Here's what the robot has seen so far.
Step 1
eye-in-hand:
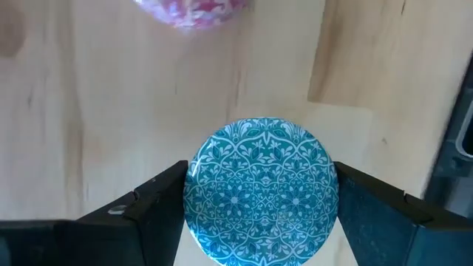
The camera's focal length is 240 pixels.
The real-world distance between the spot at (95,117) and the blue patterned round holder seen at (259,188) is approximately 4 in.
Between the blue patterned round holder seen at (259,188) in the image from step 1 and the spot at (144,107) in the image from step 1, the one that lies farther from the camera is the spot at (144,107) in the image from step 1.
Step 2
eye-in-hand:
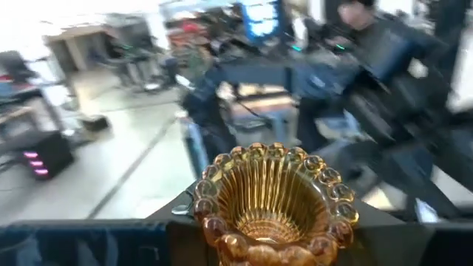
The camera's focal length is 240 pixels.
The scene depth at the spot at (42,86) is 128 in.
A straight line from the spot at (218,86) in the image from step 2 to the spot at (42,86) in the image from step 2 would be 153 in long.
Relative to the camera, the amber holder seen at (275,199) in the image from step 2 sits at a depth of 3 in.
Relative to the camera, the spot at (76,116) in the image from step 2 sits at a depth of 155 in.
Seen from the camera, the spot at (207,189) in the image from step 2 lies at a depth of 3 in.
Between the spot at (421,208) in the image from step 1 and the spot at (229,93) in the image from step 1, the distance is 4 in.
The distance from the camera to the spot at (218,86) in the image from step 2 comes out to 18 in.
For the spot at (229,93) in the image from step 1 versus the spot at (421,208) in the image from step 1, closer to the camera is the spot at (421,208) in the image from step 1.
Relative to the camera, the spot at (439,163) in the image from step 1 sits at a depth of 6 in.
